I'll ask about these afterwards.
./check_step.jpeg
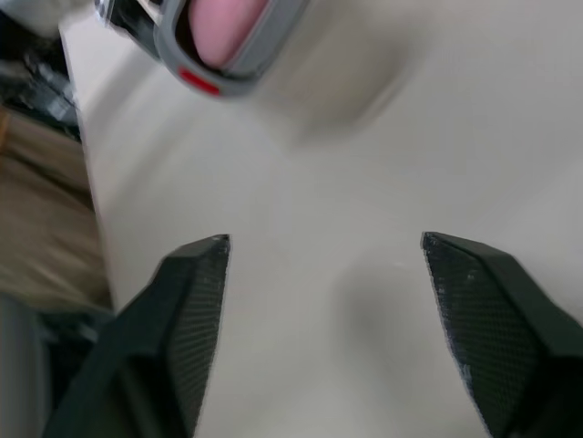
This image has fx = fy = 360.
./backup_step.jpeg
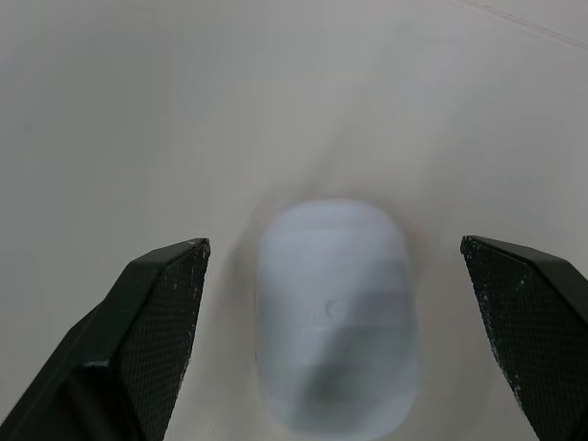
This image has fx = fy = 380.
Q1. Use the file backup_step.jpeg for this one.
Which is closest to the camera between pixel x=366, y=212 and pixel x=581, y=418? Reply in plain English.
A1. In the comparison between pixel x=366, y=212 and pixel x=581, y=418, the closer to the camera is pixel x=581, y=418.

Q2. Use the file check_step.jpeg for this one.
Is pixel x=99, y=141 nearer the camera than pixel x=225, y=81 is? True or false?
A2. false

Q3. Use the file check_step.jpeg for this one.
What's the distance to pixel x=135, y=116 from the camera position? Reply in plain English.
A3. The distance between the lens and pixel x=135, y=116 is 307 millimetres.

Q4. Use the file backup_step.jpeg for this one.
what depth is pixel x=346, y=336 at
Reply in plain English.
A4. Pixel x=346, y=336 has a depth from the camera of 86 millimetres.

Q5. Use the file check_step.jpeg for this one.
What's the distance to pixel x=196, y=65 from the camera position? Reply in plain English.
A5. From the lens, pixel x=196, y=65 is about 133 millimetres away.

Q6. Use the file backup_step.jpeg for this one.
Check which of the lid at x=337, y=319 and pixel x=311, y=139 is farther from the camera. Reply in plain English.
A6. Comparing how far the lid at x=337, y=319 and pixel x=311, y=139 are from the camera, the farther is pixel x=311, y=139.

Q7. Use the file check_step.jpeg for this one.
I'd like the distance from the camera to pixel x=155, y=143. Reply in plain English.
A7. The estimated depth of pixel x=155, y=143 from the camera is 272 millimetres.

